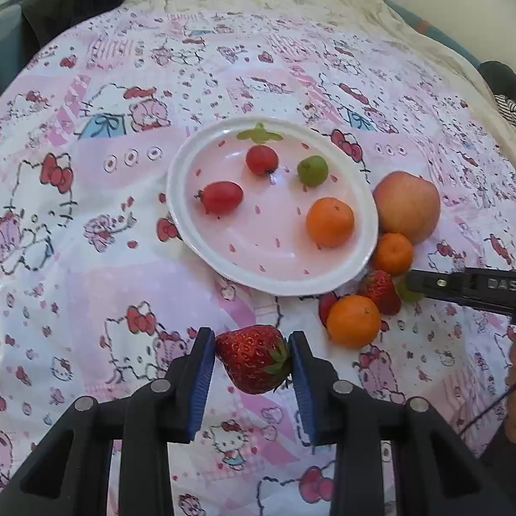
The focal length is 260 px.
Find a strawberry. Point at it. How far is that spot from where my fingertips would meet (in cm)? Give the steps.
Where the fingertips would meet: pixel (249, 339), depth ≈ 13.1 cm
Strawberry: pixel (254, 354), depth ≈ 10.9 cm
Forward = object depth - fingertip depth = 10.9 - 13.1 = -2.2 cm
Right of the fingertips ≈ 0.2 cm
Down from the fingertips ≈ 0.1 cm
Total distance = √(forward² + right² + down²) = √((-2.2)² + 0.2² + 0.1²) = 2.2 cm
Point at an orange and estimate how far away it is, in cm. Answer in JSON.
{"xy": [329, 222], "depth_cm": 20.9}
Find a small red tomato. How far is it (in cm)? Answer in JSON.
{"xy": [261, 157], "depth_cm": 23.1}
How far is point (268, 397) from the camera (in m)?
0.163
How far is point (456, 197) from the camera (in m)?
0.287
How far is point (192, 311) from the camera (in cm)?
17.6
